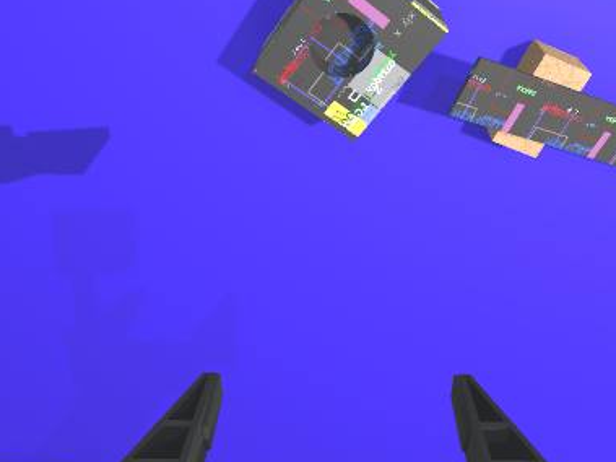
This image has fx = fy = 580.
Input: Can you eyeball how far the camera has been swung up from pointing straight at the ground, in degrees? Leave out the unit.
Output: 37
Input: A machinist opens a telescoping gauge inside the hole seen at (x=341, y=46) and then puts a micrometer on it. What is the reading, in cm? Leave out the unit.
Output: 4
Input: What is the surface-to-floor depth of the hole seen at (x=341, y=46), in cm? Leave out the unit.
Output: 2
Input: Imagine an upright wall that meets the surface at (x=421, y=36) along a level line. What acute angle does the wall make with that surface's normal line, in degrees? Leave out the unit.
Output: 0
